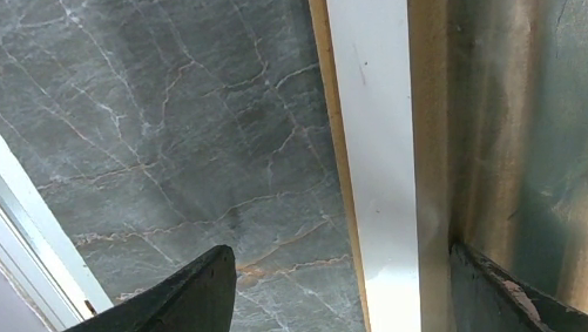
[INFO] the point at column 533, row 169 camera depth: 12.8 cm
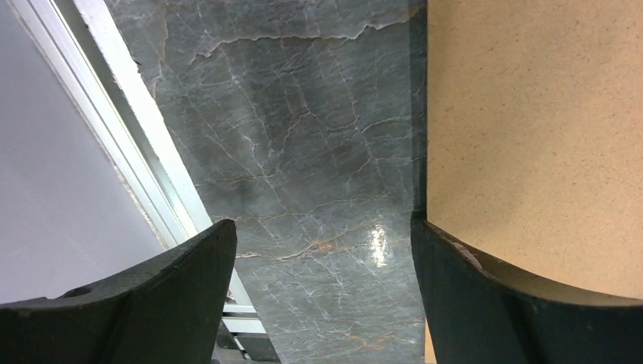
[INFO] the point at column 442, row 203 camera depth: 13.9 cm
